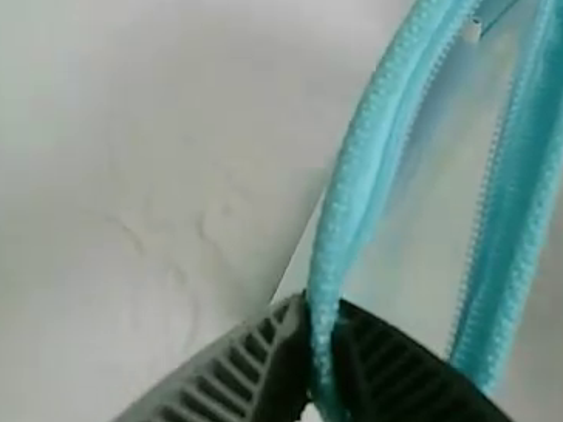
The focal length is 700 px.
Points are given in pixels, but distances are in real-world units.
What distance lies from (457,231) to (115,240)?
0.156 m

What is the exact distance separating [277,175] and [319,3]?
0.288ft

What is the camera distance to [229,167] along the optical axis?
32.9cm

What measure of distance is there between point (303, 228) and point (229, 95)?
0.075 m

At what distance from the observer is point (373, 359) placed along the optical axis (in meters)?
0.114

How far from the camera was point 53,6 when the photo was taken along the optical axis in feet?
1.187

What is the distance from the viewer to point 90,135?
345mm

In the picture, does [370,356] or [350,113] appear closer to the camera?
[370,356]

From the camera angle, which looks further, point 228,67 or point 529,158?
point 228,67

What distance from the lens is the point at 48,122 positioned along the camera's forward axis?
350 mm

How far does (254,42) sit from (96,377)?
16.9 centimetres

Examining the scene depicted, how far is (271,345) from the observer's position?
0.117 m

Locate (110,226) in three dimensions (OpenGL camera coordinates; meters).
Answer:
(-0.078, -0.007, -0.334)

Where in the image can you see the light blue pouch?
[474,155]

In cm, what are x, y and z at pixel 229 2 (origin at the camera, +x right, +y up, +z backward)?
(-2.6, 10.3, -34.4)

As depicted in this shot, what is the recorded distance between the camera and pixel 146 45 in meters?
0.348

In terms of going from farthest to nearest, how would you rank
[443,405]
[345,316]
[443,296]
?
[443,296] → [345,316] → [443,405]

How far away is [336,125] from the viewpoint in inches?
12.69
